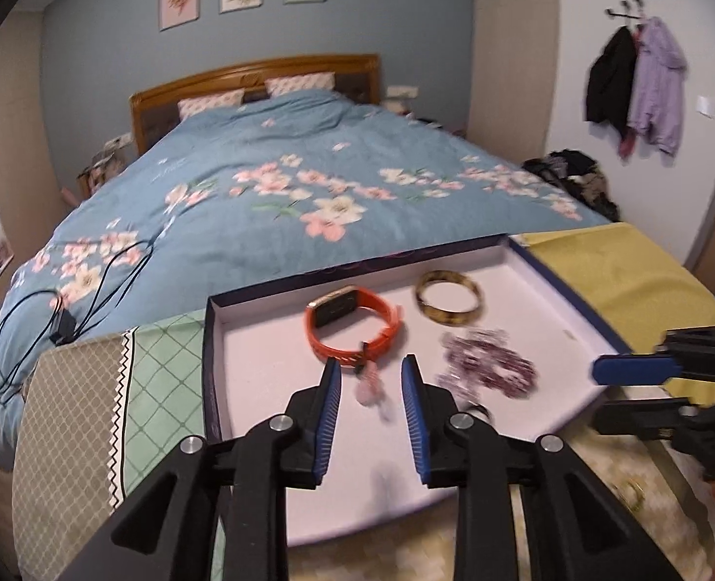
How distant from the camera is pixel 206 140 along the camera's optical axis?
1.153 meters

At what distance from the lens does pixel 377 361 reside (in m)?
0.207

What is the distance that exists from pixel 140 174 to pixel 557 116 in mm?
2286

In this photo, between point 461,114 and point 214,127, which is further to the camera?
point 461,114

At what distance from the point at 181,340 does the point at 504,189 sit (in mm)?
782

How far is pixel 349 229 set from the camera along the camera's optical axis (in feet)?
1.558

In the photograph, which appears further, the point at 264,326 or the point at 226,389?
the point at 264,326

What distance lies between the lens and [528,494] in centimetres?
5.6

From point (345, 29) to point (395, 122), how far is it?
1.090 meters

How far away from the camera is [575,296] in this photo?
0.721 feet

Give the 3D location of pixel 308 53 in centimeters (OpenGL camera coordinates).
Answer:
(-36.4, 166.3, -161.5)

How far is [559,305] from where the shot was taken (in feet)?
0.784

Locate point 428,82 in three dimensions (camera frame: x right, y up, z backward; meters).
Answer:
(0.556, 1.680, -1.958)

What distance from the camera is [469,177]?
78.1 centimetres

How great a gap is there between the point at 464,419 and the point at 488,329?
0.169m

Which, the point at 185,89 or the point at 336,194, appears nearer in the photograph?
the point at 336,194

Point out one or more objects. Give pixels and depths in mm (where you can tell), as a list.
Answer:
- black cable (55, 311)
- orange watch (352, 325): 234 mm
- white tray (258, 365): 206 mm
- amber bangle (448, 299)

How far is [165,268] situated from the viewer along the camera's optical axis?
39.0 cm
